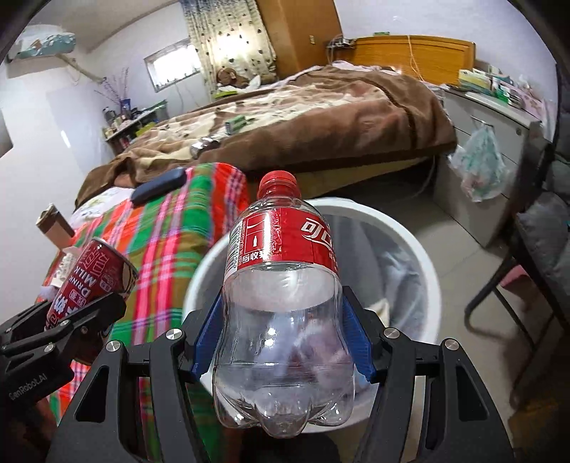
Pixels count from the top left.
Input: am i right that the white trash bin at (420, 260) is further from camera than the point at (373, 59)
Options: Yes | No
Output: No
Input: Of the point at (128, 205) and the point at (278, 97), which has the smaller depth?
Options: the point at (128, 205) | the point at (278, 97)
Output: the point at (128, 205)
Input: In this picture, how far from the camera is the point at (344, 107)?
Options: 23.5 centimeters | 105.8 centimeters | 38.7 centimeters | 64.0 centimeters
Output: 64.0 centimeters
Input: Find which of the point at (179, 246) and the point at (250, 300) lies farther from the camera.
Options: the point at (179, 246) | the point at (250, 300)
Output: the point at (179, 246)
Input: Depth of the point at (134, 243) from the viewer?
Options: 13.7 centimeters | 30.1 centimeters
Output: 30.1 centimeters
